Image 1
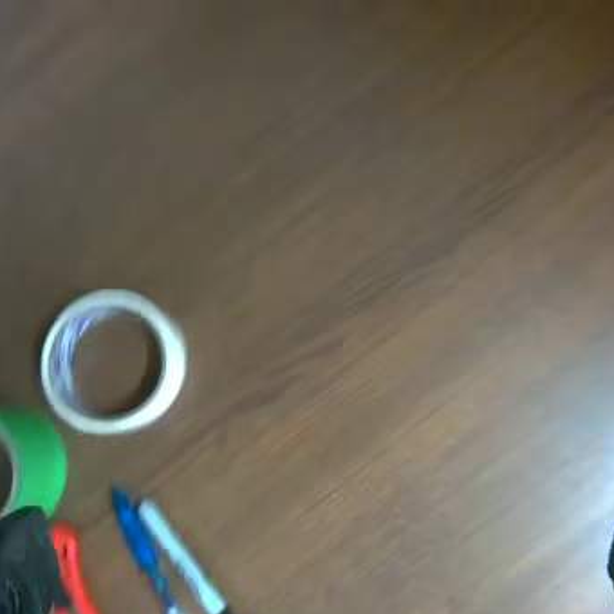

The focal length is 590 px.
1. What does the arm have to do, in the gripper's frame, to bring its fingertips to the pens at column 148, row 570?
Left: 12.6 cm, down: 23.6 cm and forward: 20.9 cm
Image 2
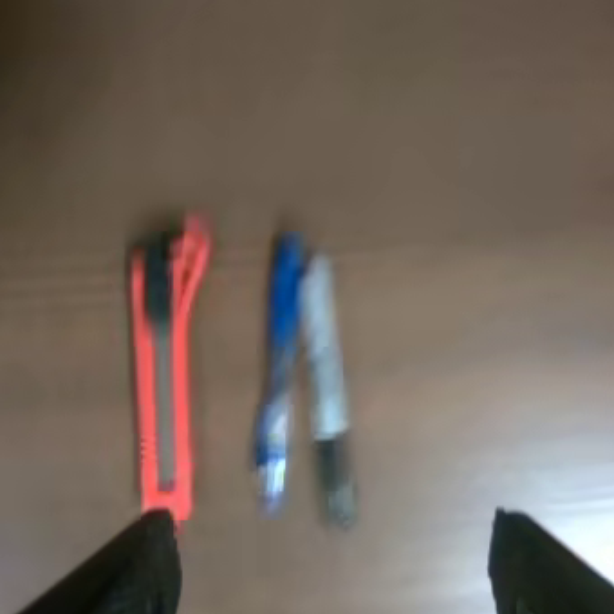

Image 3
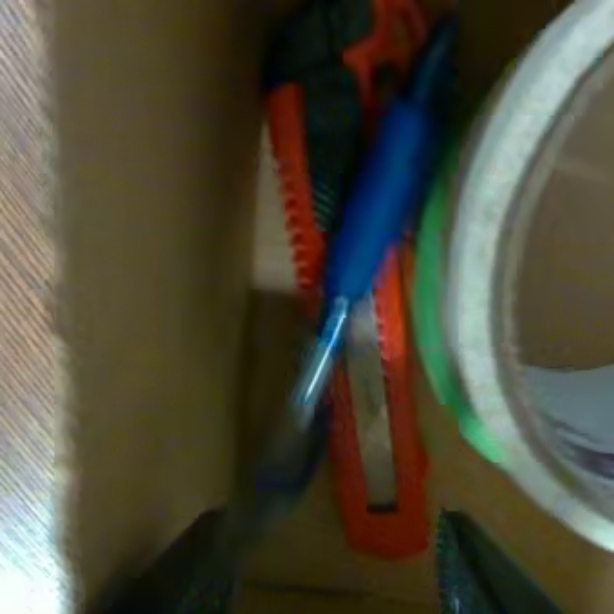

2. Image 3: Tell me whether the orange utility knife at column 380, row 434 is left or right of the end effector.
Right
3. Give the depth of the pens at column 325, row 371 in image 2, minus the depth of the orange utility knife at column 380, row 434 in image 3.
15.0 cm
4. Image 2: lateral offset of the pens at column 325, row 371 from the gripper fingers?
Left: 0.8 cm
